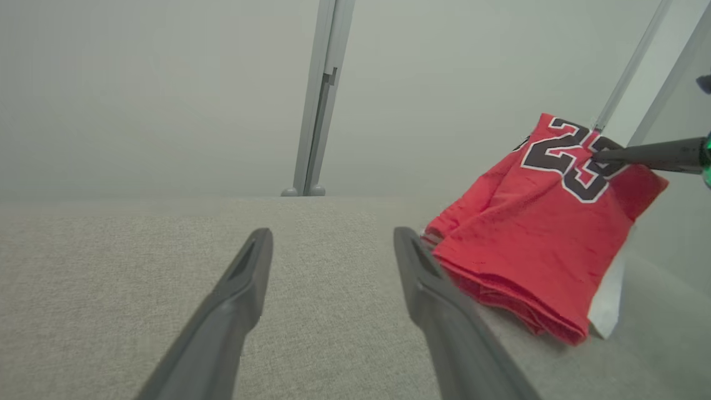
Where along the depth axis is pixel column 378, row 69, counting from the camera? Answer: ~26.1 inches
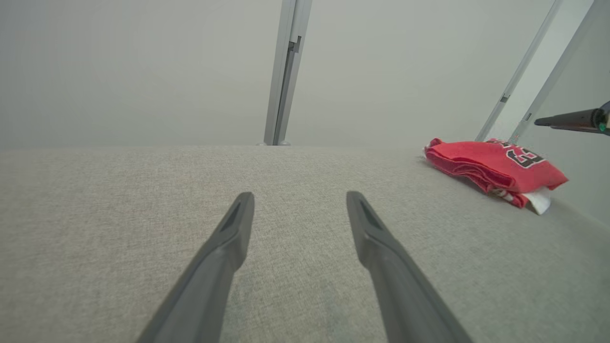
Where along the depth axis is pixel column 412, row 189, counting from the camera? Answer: ~10.5 inches
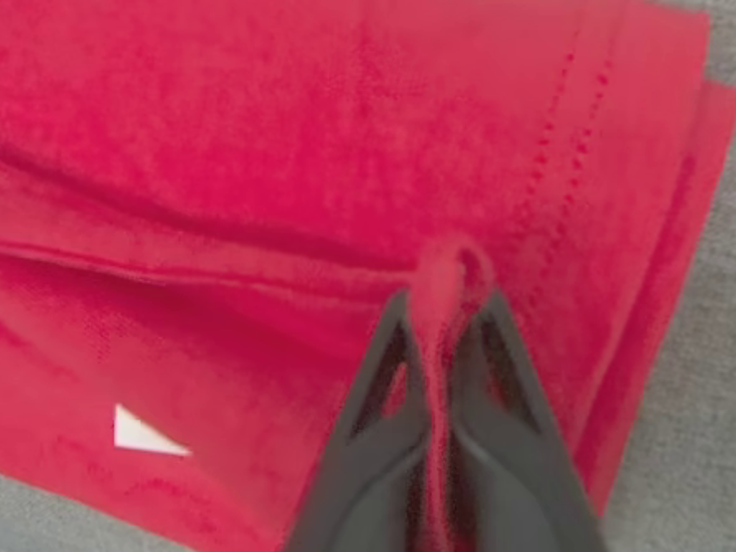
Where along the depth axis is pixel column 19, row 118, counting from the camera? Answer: ~6.6 inches
